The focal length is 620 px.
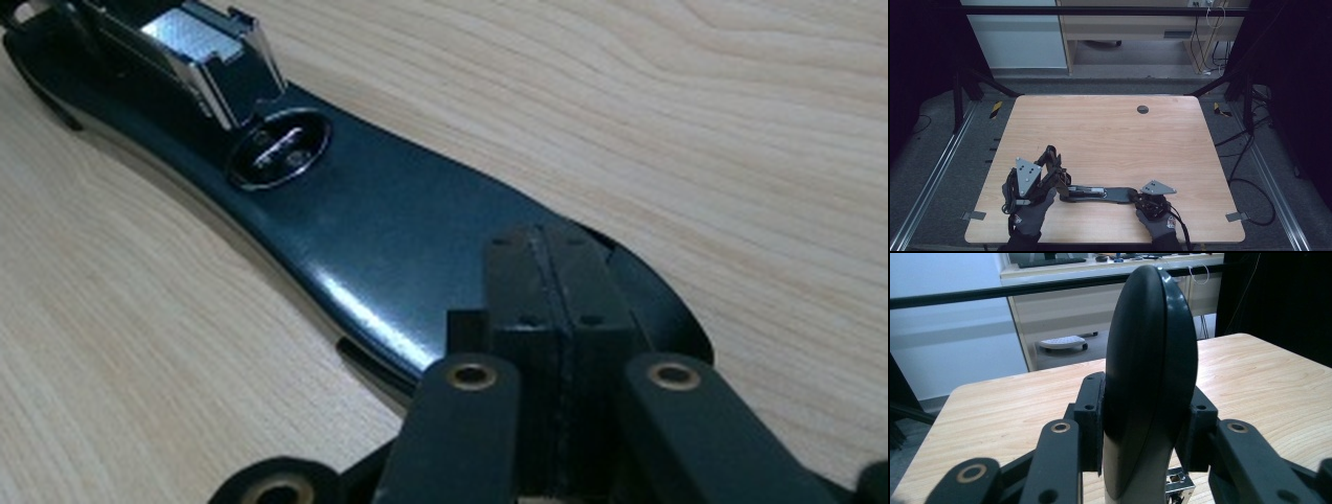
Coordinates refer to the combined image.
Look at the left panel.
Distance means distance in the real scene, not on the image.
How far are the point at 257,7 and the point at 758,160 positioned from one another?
18.1 cm

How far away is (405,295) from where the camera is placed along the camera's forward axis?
106mm

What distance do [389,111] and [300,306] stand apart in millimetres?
66

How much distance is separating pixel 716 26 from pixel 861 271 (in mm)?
89

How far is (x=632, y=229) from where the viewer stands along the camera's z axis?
0.140 meters

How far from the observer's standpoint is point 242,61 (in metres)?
0.136

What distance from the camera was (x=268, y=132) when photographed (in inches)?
6.00

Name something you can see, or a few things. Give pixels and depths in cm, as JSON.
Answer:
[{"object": "chrome anvil", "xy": [211, 52], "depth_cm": 13.3}]

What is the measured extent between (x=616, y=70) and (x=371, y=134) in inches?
2.94

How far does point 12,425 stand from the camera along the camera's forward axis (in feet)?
0.460

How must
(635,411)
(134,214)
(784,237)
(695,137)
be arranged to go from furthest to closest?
(134,214), (695,137), (784,237), (635,411)

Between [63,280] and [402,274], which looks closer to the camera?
[402,274]

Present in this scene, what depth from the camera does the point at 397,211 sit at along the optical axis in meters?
0.131

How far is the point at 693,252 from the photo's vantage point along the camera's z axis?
13.4cm

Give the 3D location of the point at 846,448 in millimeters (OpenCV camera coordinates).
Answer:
(70, 34, 104)

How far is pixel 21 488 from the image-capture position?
131mm

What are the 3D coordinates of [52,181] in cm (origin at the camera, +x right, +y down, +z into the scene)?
(-11.6, -2.1, 18.9)

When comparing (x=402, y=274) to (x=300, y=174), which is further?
(x=300, y=174)
